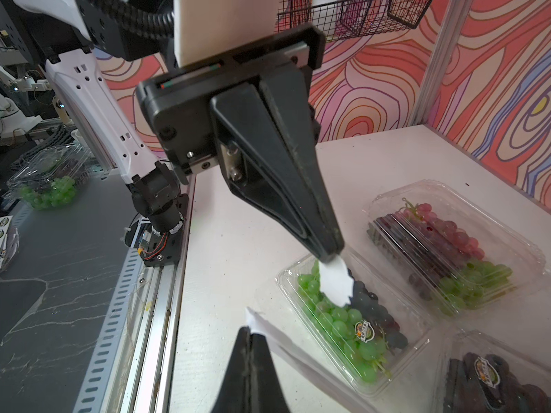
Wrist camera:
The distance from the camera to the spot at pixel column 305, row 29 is 5.3 in.
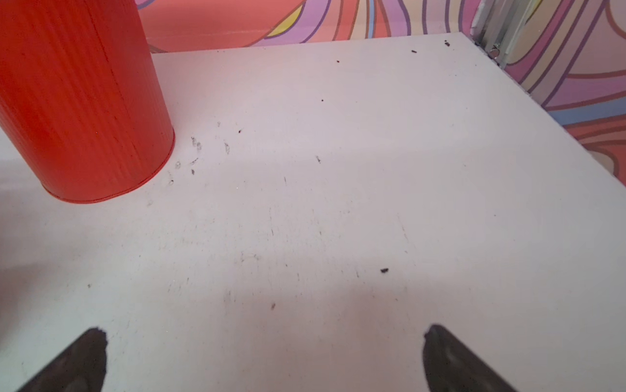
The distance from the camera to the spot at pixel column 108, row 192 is 8.6 in.
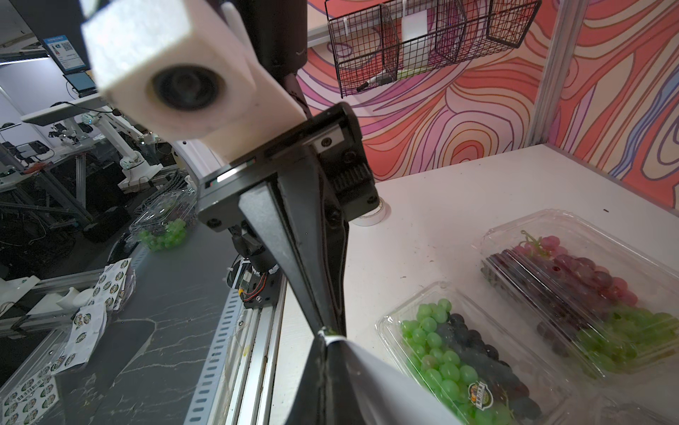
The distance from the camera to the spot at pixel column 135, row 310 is 21.2 in.
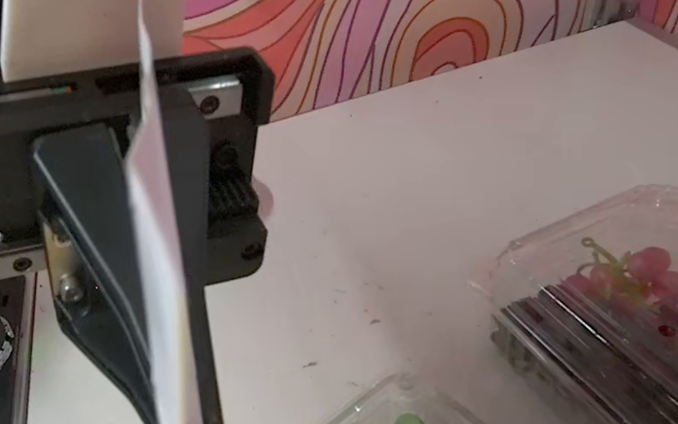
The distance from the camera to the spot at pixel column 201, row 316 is 4.8 in.
